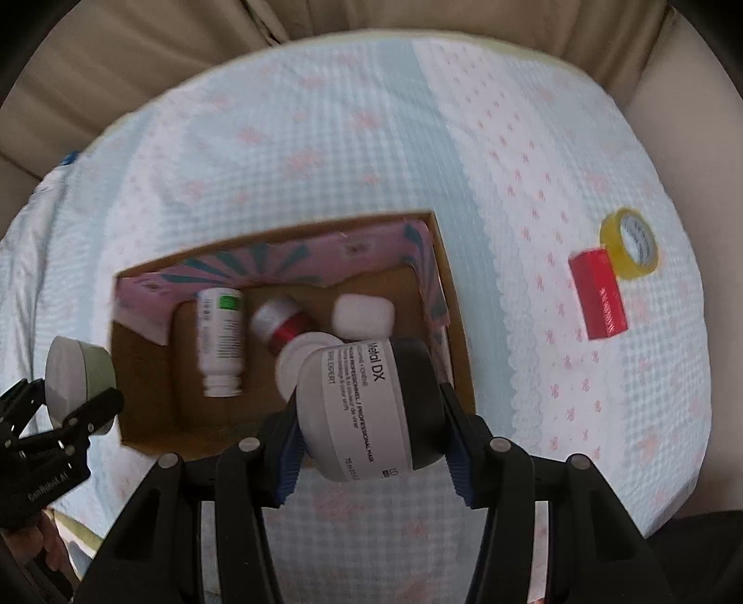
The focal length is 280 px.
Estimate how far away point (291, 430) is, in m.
0.084
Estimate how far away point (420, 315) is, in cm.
27.0
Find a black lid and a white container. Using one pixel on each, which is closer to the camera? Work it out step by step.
Black lid: at (420, 403), depth ~ 8.5 cm
White container: at (365, 316), depth ~ 25.7 cm
Comparison: 8.5 < 25.7
Closer: black lid
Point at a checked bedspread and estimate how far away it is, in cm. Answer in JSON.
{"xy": [325, 154], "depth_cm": 31.0}
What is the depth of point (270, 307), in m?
0.233
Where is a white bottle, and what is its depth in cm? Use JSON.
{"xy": [221, 339], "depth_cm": 23.5}
